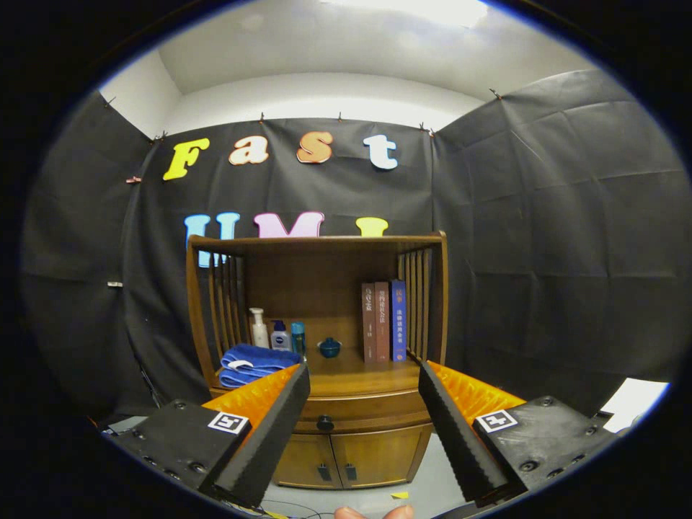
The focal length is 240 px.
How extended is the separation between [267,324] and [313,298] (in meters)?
0.191

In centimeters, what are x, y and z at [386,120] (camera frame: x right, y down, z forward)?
(25.9, -113.7, 137.5)

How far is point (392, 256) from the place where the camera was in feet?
2.680

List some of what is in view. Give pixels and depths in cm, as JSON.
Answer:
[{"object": "countertop", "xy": [360, 367], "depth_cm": 58.0}, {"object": "wooden cabinet", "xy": [324, 439], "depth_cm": 42.4}, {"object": "folded blue towel", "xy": [254, 364], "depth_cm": 47.0}]

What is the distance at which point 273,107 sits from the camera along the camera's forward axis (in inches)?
51.02

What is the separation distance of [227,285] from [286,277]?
8.48 inches

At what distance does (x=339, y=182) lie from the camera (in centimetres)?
122.6

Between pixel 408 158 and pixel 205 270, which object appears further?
pixel 408 158

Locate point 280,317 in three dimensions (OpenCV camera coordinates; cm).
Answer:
(-22.7, 22.2, 75.9)

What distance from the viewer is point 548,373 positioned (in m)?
0.524

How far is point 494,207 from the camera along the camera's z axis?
900 millimetres

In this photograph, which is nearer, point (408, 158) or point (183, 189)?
point (183, 189)

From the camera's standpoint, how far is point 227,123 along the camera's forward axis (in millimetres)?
1199

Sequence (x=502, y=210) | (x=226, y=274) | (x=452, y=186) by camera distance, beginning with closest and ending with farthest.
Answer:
1. (x=226, y=274)
2. (x=502, y=210)
3. (x=452, y=186)

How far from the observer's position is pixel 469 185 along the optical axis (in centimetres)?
105.5

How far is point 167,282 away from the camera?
0.977 m

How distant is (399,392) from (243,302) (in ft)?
1.865

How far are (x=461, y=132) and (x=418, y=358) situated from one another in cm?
139.4
